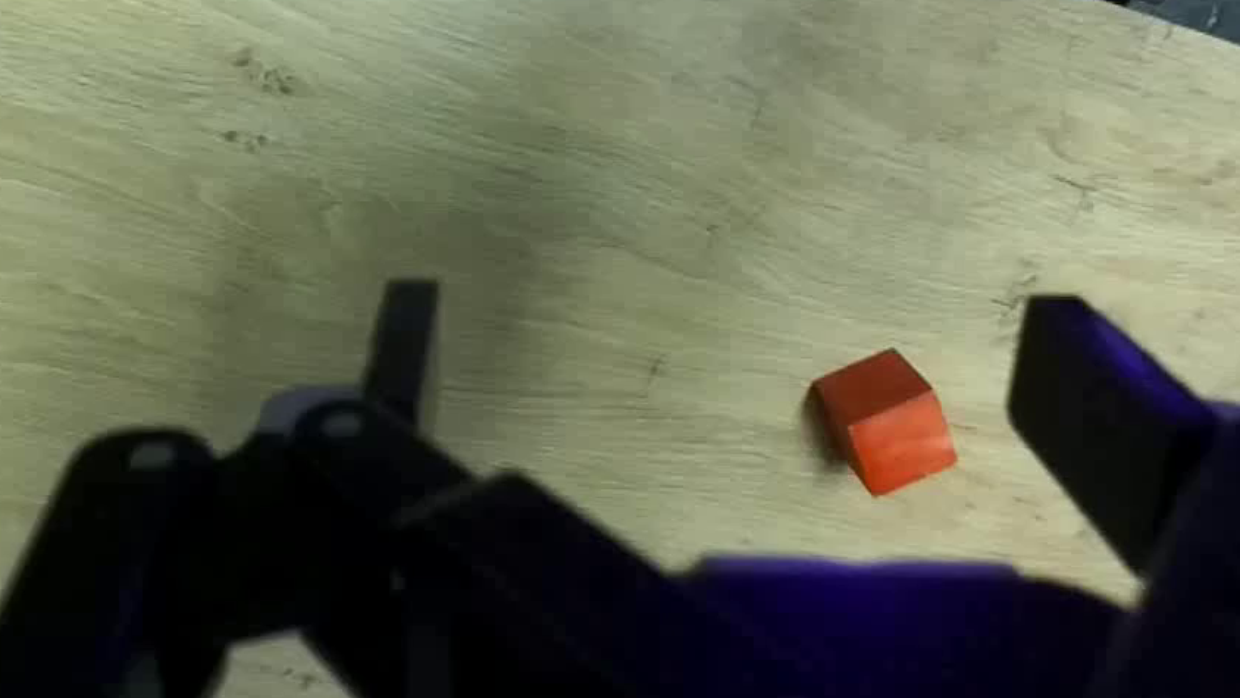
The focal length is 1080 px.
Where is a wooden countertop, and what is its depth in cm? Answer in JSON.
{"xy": [28, 110], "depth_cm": 40.8}
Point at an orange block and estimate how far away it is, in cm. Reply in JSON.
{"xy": [885, 421], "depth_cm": 45.9}
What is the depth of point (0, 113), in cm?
40.7
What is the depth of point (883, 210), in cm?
46.0
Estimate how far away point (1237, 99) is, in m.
0.461
